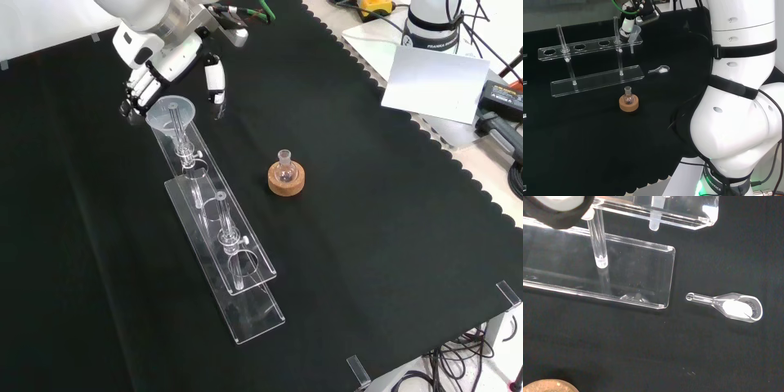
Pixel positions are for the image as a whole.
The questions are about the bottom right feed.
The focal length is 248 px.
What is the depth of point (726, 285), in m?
0.367
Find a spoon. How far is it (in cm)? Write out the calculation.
Position in the image: (734, 306)
Edges: (685, 296), (762, 311)
Size in the image = √((762 − 685)² + (311 − 296)²) = 78 px
Physical size ≈ 10.8 cm
Distance = focal length × physical size / size in the image = 248 × 10.8 / 78 = 34.3 cm
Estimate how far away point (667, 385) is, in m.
0.313
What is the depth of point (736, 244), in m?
0.392
